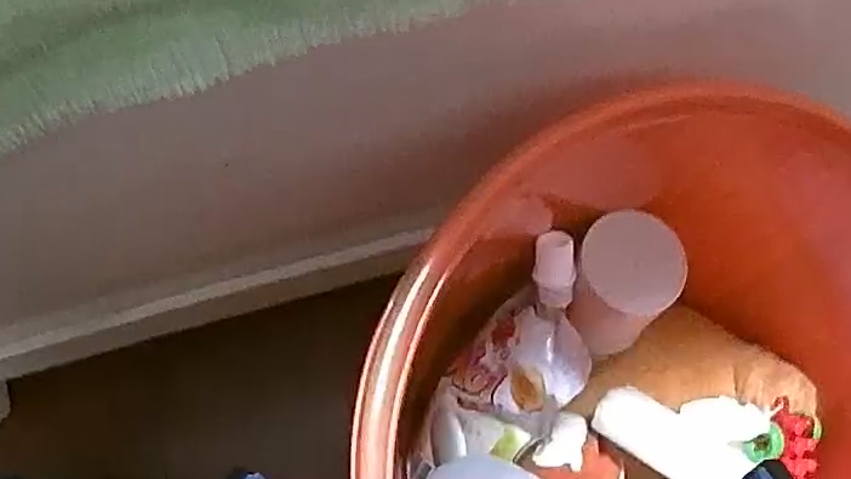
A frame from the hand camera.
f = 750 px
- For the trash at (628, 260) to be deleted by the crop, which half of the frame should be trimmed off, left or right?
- right
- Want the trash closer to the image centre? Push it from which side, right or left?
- right
